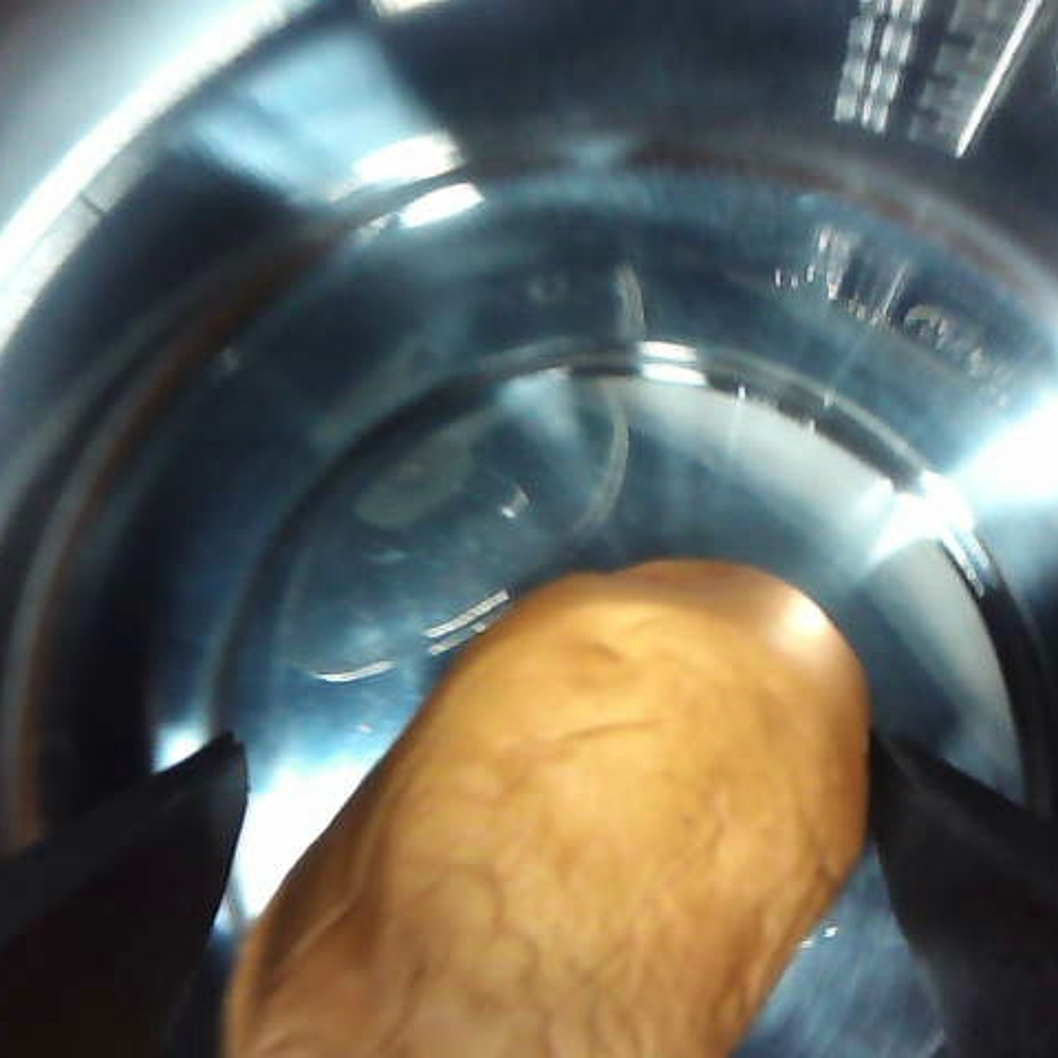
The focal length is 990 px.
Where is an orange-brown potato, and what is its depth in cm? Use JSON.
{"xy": [589, 858], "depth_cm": 9.5}
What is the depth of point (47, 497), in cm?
15.0
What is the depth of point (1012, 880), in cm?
9.2
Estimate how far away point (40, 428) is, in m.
0.145
